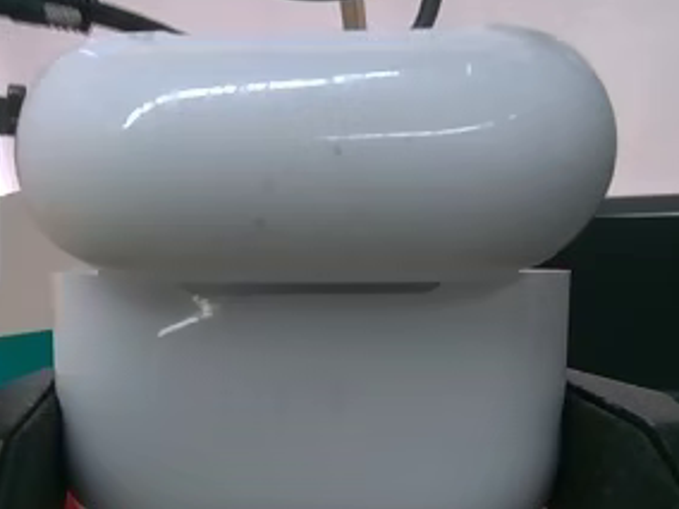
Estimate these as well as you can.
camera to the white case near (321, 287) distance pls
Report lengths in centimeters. 8.4
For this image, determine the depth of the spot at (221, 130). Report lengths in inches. 2.9
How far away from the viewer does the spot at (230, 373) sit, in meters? 0.083
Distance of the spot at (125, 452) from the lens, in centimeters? 8.3
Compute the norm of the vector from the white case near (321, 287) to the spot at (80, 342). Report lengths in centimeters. 2.3
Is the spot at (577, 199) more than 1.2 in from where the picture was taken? Yes
